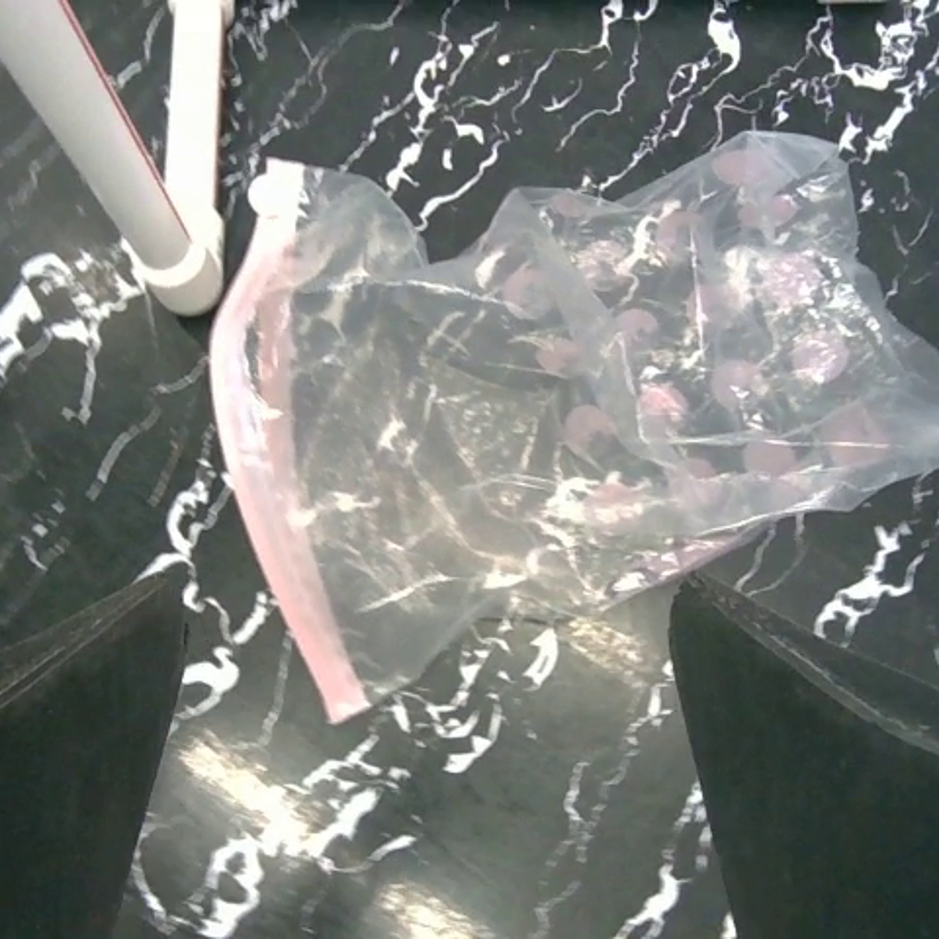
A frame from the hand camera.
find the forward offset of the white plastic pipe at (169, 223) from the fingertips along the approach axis 21.8 centimeters forward.
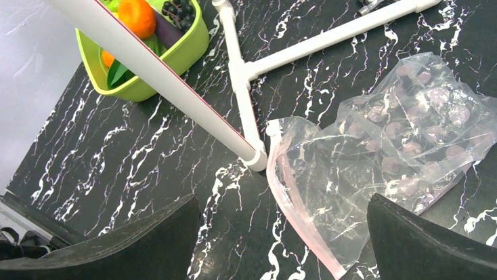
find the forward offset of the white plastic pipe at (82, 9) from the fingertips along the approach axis 12.5 centimeters forward.
